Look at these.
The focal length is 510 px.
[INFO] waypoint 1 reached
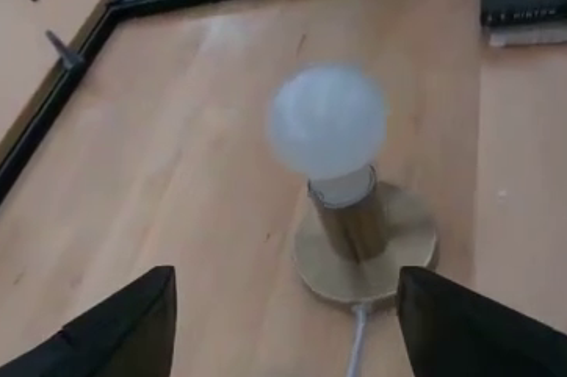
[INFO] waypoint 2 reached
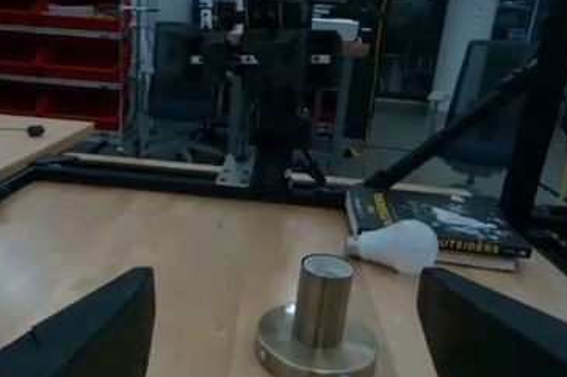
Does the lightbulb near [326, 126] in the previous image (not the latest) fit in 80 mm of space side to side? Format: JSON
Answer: {"result": true}
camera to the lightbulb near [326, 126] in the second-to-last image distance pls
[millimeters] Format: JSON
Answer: {"result_mm": 241}
